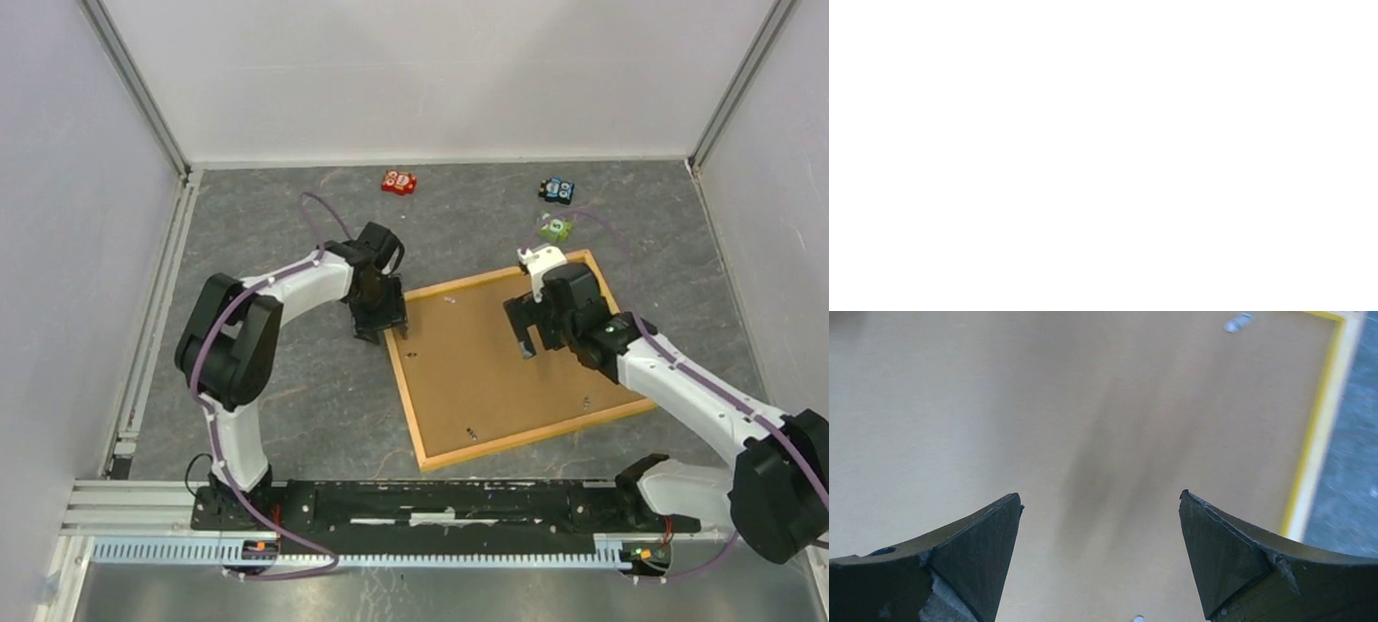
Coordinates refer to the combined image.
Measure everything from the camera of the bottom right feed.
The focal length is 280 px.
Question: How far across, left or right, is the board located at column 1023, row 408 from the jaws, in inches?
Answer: 2.3 in left

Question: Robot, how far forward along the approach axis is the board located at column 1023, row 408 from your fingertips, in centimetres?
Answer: About 9.0 cm

